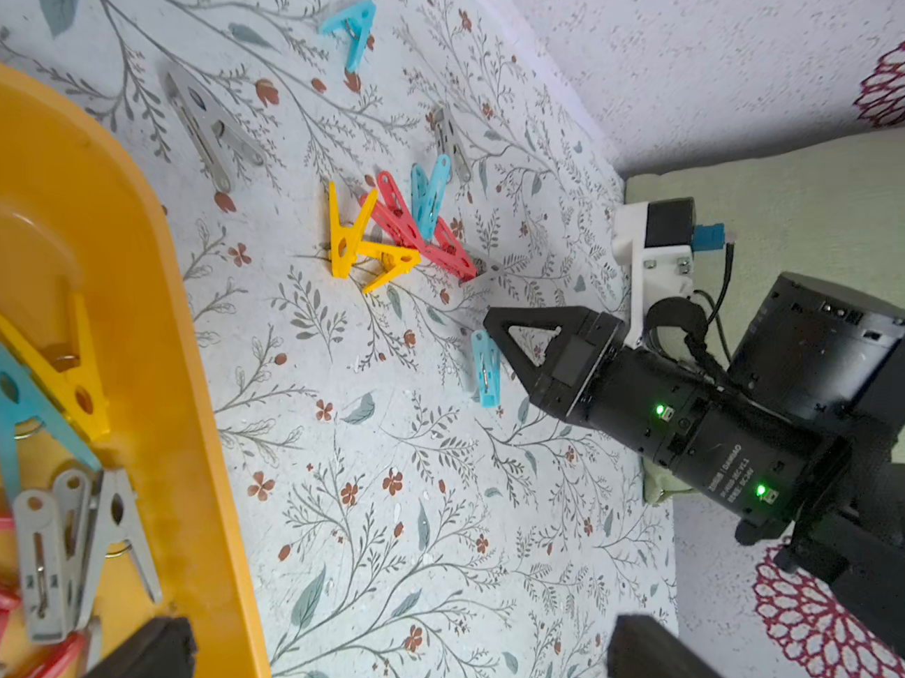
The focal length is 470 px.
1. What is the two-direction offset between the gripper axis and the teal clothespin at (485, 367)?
6.1 cm right; 7.9 cm down
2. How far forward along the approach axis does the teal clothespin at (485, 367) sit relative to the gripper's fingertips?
28.4 cm
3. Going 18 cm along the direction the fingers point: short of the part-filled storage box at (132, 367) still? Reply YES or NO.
NO
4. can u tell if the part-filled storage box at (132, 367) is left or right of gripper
left
